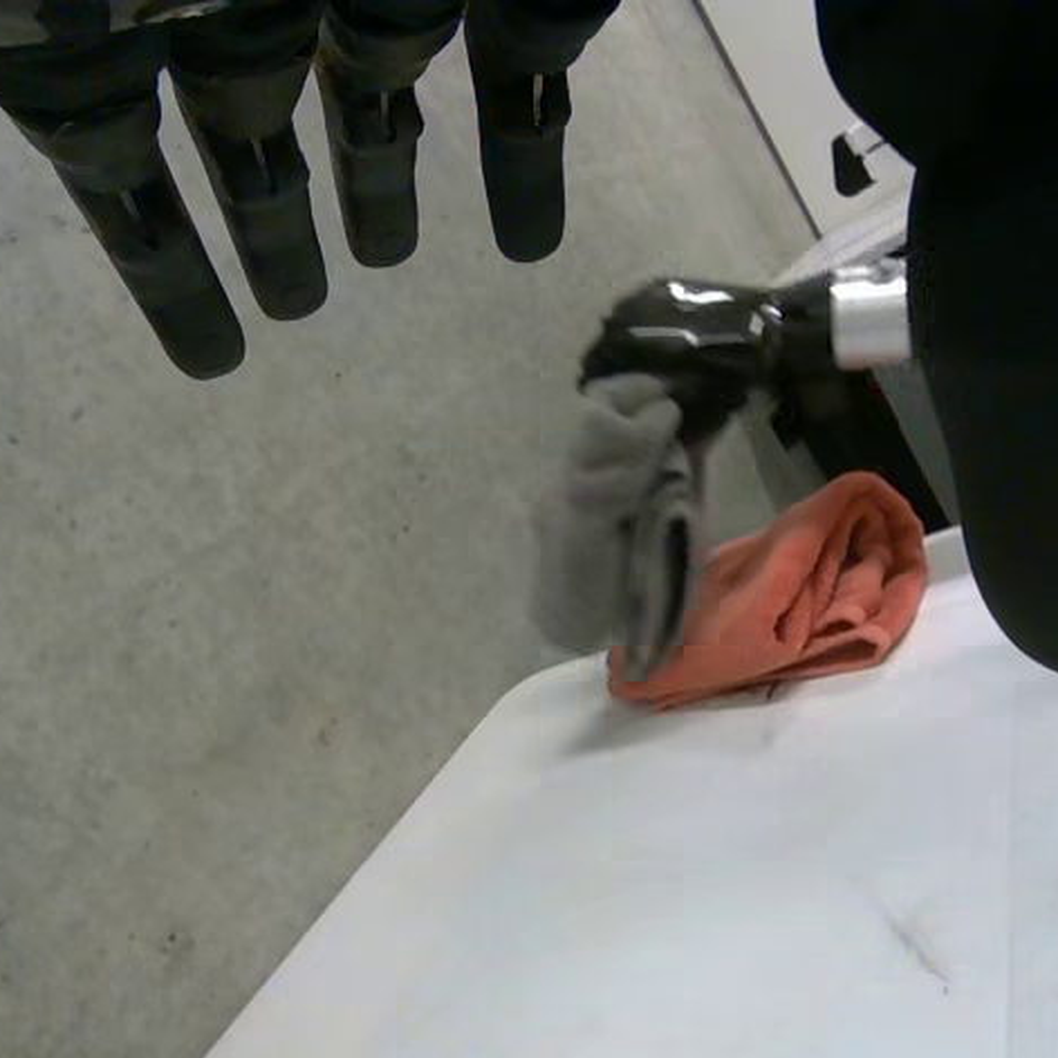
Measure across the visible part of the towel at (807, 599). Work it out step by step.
Actual size ≈ 24.9 cm
Endpoints: (638, 700), (923, 531)
Size in the image = √((923 - 638)² + (700 - 531)²) = 331 px
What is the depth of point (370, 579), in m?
0.881
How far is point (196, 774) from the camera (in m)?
0.683
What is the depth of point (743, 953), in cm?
40.8
